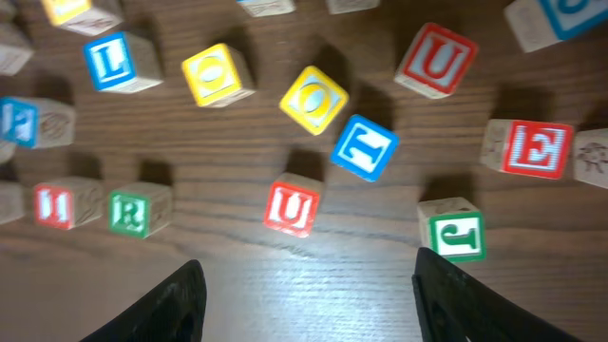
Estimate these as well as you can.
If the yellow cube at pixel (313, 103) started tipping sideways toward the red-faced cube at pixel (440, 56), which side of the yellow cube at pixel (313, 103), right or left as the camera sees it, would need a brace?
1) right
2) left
1

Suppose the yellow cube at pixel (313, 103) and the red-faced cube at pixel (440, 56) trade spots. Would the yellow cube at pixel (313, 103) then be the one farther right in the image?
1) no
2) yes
2

